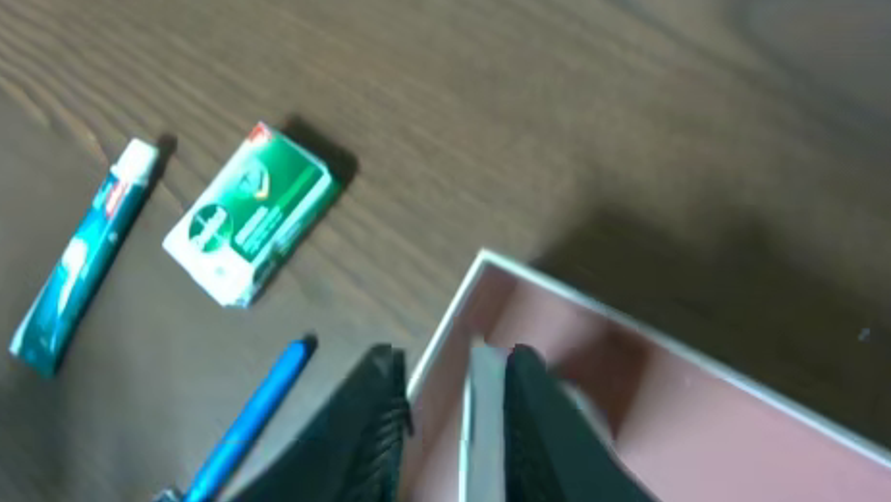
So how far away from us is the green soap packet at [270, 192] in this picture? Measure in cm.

33.2 cm.

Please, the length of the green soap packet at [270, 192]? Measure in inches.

3.5 in.

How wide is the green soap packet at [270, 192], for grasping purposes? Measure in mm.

56 mm.

